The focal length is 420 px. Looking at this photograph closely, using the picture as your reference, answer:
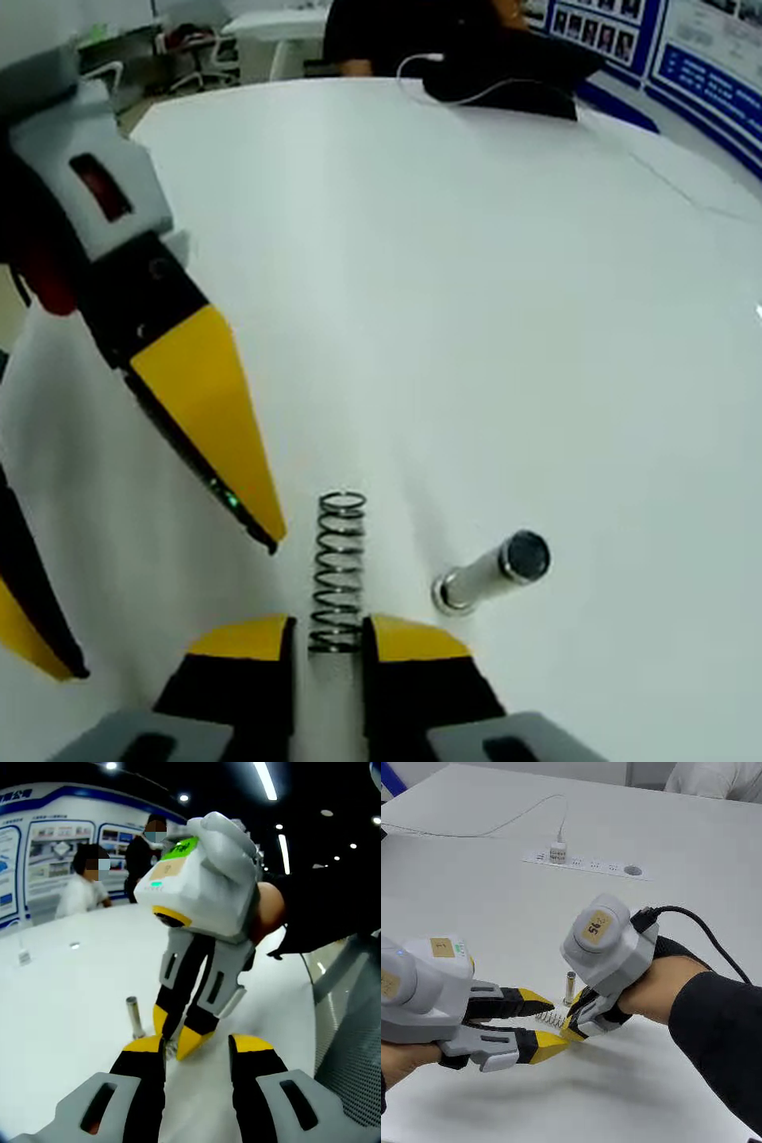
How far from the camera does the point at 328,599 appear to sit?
0.383ft

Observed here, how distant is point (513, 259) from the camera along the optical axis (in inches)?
9.08

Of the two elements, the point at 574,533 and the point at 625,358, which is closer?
the point at 574,533

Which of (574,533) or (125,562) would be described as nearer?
(125,562)

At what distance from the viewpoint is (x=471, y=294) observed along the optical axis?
0.677 feet

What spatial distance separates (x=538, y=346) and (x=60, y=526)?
221 mm

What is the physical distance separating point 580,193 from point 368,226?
20.7cm

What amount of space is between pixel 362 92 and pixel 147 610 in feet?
1.766

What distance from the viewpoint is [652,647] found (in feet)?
0.367

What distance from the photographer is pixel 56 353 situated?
0.165 m

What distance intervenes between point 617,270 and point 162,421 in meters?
0.276

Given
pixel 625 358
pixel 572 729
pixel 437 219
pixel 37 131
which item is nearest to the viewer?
pixel 37 131

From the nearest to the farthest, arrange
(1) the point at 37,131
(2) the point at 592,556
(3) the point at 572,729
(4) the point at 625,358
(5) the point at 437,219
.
1. (1) the point at 37,131
2. (3) the point at 572,729
3. (2) the point at 592,556
4. (4) the point at 625,358
5. (5) the point at 437,219

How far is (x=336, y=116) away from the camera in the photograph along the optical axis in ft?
1.180

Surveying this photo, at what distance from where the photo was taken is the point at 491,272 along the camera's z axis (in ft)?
0.720

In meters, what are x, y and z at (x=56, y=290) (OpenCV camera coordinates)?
(-0.098, -0.031, 0.099)

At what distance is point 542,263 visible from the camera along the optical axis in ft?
0.763

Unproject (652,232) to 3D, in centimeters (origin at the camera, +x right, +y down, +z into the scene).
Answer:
(23.5, -13.1, 29.0)

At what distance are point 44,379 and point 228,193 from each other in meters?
0.172

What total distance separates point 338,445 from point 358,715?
0.310ft

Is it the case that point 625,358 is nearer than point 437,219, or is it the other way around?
point 625,358

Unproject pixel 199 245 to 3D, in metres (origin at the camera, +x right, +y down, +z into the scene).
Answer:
(-0.102, -0.081, 0.217)

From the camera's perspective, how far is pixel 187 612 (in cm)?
10.9
